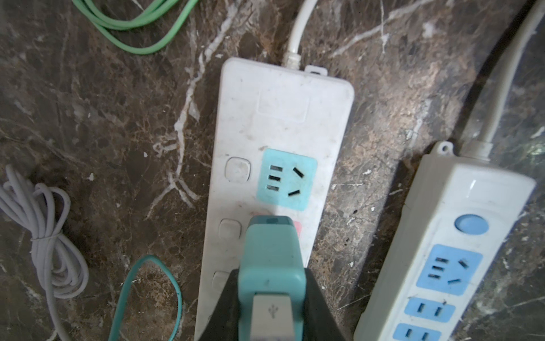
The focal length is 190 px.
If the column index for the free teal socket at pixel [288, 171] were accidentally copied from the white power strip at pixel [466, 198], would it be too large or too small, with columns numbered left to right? too large
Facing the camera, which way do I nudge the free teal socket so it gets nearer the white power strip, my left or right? left
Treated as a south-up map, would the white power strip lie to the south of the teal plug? yes
